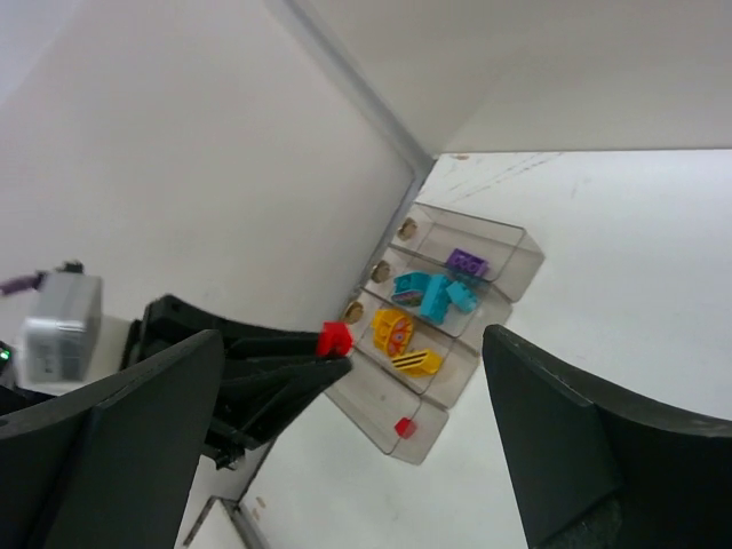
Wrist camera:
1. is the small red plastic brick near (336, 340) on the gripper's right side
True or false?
False.
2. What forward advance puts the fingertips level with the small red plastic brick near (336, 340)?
Approx. 8.7 centimetres.
